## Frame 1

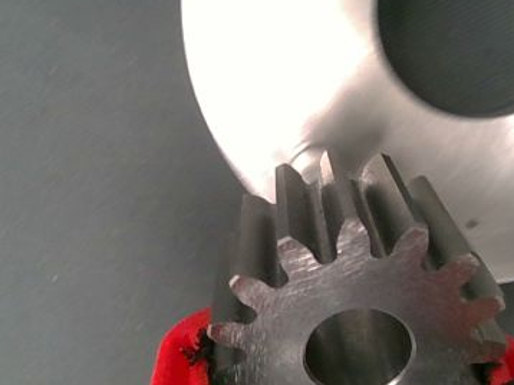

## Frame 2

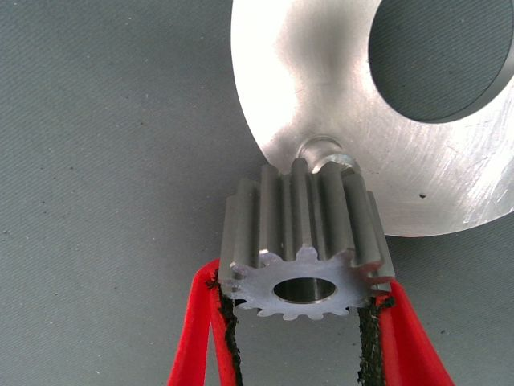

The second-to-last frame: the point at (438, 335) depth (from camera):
7.6 cm.
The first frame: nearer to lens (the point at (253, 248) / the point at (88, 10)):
The point at (253, 248).
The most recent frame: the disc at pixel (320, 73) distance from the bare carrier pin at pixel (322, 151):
2.4 cm.
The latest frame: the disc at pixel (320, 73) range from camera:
9.9 cm.
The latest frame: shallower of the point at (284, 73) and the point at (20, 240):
The point at (284, 73).
